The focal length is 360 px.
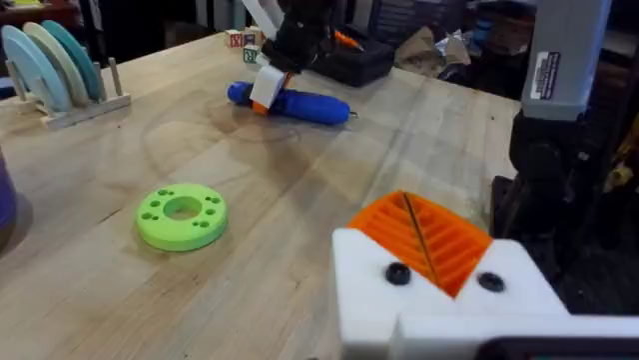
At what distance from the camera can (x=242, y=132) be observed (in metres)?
0.557

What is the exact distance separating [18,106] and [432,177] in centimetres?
60.2

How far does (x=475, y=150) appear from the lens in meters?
0.616

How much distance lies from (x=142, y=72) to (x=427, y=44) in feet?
3.903

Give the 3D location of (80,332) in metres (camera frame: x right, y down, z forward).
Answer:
(-0.182, 0.114, 0.280)

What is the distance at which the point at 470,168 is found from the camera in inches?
22.31

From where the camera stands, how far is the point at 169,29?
2.423 m

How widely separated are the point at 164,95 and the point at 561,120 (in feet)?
1.878

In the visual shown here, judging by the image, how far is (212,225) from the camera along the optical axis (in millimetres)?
364

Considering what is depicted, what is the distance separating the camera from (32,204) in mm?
381

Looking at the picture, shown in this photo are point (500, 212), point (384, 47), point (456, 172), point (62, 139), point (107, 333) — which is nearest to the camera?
point (107, 333)

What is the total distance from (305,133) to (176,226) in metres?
0.283

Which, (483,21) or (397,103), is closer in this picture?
(397,103)

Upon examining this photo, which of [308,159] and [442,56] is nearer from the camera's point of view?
[308,159]

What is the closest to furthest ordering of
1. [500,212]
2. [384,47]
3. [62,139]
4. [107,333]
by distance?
[107,333]
[500,212]
[62,139]
[384,47]

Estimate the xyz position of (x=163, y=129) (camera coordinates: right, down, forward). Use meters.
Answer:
(-0.225, -0.080, 0.534)

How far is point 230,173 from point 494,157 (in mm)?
431

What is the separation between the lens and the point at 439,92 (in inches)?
32.25

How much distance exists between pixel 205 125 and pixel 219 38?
455mm

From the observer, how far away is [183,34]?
2.335 meters

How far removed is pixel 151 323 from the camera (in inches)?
11.56

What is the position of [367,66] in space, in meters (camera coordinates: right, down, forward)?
(0.106, -0.243, 0.755)
